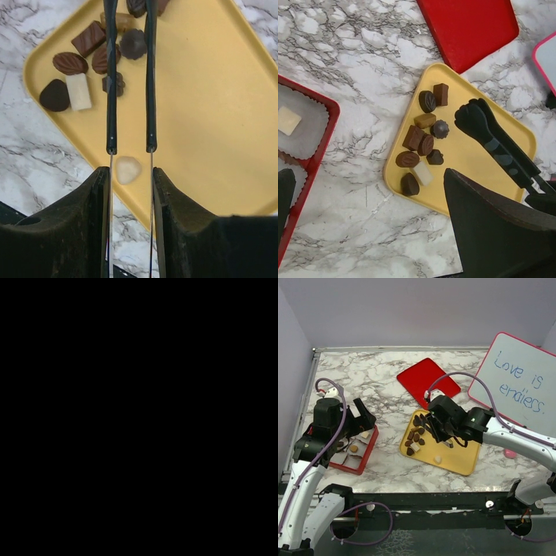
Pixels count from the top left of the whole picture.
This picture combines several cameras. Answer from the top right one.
* **required lateral move for the red box at (328, 113):** Left
* **approach-axis distance from the gripper tips to the red box at (328, 113):** 15.3 cm
